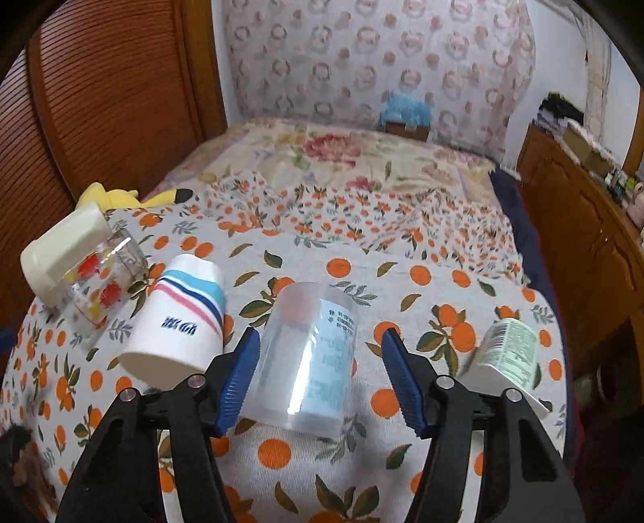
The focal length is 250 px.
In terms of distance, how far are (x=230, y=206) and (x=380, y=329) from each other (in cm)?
61.5

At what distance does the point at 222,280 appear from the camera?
0.18 m

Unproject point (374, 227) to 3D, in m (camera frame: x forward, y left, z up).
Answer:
(0.646, -0.144, 0.118)

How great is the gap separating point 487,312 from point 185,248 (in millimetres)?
302

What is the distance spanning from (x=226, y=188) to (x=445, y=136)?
5.323ft

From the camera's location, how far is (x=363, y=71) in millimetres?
1323

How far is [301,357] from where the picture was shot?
111mm

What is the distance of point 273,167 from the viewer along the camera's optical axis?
847 mm

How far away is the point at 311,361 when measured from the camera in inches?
4.36

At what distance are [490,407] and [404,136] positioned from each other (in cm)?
169.8

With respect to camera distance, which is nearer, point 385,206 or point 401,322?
point 401,322

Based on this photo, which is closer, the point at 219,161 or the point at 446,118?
the point at 219,161

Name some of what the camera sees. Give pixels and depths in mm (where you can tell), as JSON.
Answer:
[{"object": "white labelled container", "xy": [509, 354], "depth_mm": 105}, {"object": "translucent plastic cup", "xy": [310, 354], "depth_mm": 113}, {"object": "wooden cabinet", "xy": [584, 225]}, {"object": "cream steel-lined tumbler", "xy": [65, 254]}]

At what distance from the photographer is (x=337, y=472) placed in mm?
115

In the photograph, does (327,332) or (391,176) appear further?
(391,176)

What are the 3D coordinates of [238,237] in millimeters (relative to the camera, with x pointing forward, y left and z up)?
(242, 84, 35)

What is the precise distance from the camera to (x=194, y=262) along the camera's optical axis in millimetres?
160

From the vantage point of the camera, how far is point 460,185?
80.6cm
